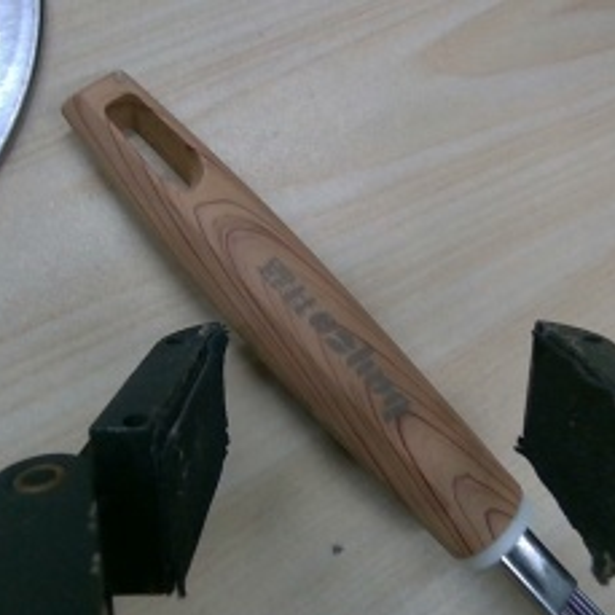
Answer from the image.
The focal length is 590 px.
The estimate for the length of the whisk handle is 0.130 meters.
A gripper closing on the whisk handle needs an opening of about 0.023 meters.
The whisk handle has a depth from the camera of 0.117 meters.
